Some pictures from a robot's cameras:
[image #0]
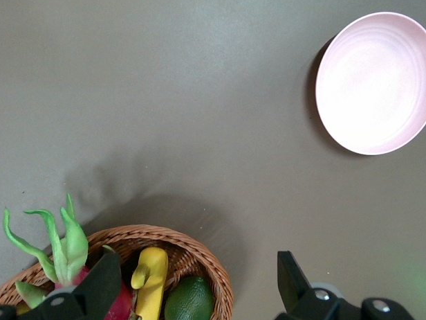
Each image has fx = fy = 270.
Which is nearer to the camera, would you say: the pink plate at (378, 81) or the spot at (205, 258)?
From the camera's viewpoint, the closer of the pink plate at (378, 81) and the spot at (205, 258) is the spot at (205, 258).

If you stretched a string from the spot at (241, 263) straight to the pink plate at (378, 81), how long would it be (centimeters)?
The distance separating the spot at (241, 263) and the pink plate at (378, 81) is roughly 35 centimetres.

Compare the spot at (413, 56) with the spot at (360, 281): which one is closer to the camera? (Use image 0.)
Of the spot at (413, 56) and the spot at (360, 281), the shallower in depth is the spot at (413, 56).

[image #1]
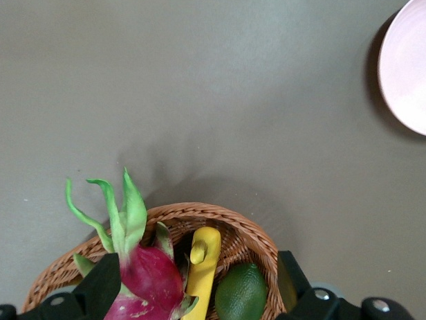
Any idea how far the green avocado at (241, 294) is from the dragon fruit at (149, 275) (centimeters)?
The actual distance between the green avocado at (241, 294) and the dragon fruit at (149, 275) is close to 12 centimetres.

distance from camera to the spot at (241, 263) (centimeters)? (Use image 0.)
The spot at (241, 263) has a depth from the camera of 42 centimetres.

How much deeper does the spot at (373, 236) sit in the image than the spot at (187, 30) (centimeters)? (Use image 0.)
Seen from the camera, the spot at (373, 236) lies further off than the spot at (187, 30) by about 10 centimetres.

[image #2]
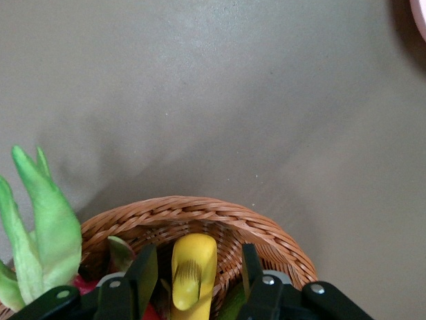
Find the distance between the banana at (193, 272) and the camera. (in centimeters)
In this image, the depth of the banana at (193, 272) is roughly 15 centimetres.

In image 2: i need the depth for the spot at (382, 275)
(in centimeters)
The spot at (382, 275) is at a depth of 31 centimetres.

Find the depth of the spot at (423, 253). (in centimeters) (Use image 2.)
From where the picture was taken, the spot at (423, 253) is about 32 centimetres away.

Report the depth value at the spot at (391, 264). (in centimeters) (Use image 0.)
From where the picture was taken, the spot at (391, 264) is about 47 centimetres away.

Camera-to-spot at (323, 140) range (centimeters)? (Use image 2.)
The spot at (323, 140) sits 27 centimetres from the camera.

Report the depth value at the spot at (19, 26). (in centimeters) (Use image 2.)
The distance between the lens and the spot at (19, 26) is 21 centimetres.

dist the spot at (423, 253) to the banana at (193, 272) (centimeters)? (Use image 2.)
From the spot at (423, 253) to the banana at (193, 272) it is 32 centimetres.

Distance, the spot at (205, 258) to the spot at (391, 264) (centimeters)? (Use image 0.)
The direct distance between the spot at (205, 258) and the spot at (391, 264) works out to 35 centimetres.

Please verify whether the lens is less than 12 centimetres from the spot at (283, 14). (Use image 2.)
no

